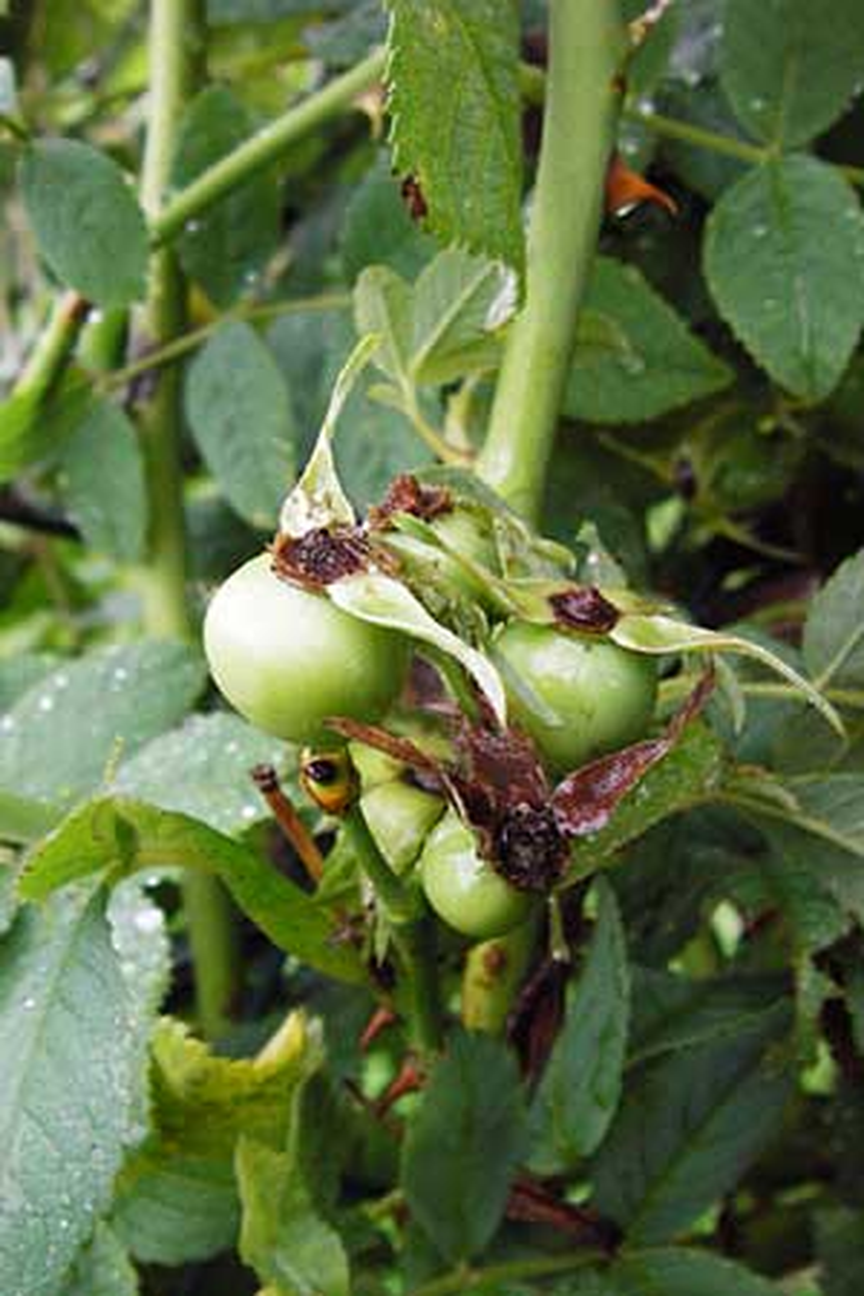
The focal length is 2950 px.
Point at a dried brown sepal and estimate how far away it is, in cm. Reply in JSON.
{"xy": [620, 773], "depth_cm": 22.0}
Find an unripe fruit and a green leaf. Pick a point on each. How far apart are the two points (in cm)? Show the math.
Unripe fruit: pixel (298, 655), depth ≈ 21.1 cm
Green leaf: pixel (191, 851), depth ≈ 24.5 cm
Gap in the image plane ≈ 1.9 cm
Depth gap = 24.5 - 21.1 = 3.4 cm
Total distance = sqrt(gap in the image plane^2 + depth gap^2) = sqrt(1.9^2 + 3.4^2) = 3.9 cm
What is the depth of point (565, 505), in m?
0.317
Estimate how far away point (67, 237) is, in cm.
30.8
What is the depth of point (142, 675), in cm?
31.1
